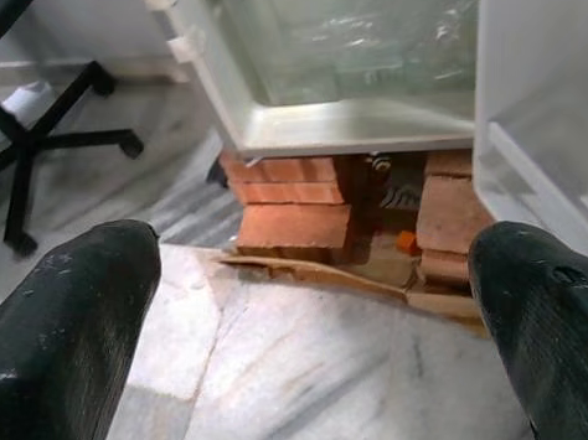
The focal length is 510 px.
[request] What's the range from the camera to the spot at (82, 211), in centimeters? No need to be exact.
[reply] 118 centimeters
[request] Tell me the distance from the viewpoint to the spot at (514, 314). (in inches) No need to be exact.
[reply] 3 inches
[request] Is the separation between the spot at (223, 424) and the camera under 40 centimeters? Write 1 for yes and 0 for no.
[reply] 0
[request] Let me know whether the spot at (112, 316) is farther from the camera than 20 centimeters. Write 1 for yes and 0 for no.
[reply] 0
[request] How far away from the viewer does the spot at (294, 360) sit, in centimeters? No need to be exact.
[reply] 84 centimeters
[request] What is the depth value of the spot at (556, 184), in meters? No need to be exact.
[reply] 0.52 meters
